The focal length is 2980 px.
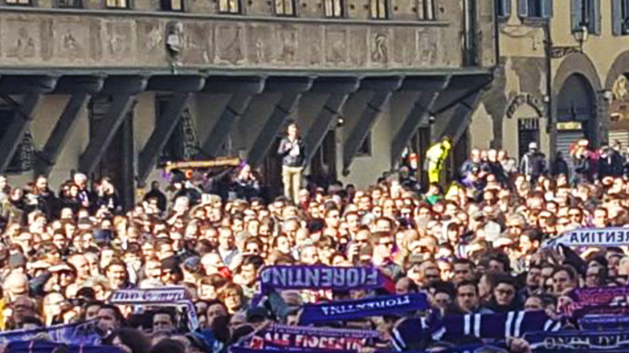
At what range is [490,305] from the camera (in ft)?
69.9

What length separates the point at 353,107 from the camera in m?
54.5

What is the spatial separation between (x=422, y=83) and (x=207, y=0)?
7180mm

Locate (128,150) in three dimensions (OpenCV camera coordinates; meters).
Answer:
(-3.07, -0.43, 49.40)

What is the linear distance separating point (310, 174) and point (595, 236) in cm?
2636

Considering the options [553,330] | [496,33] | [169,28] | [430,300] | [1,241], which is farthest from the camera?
[496,33]

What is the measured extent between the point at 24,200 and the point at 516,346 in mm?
26326

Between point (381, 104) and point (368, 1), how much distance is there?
193cm

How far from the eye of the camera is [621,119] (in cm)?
6382

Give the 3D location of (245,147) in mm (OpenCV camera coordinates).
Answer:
(-1207, -513, 52136)

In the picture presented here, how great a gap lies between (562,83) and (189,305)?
40505 mm

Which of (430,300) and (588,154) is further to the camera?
(588,154)

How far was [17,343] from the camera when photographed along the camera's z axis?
18282 mm

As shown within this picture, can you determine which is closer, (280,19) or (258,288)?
(258,288)

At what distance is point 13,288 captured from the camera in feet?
76.2

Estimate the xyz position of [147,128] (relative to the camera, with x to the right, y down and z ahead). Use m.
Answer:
(-2.78, -0.80, 49.73)

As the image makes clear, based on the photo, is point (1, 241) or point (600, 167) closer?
point (1, 241)

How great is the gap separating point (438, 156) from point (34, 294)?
1125 inches

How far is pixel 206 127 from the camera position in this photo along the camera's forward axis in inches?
2004

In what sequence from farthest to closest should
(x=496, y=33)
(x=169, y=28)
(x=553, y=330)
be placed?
(x=496, y=33), (x=169, y=28), (x=553, y=330)

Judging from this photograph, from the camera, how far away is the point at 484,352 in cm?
1372

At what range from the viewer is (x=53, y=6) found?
46.5 m

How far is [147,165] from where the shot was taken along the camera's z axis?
4930cm
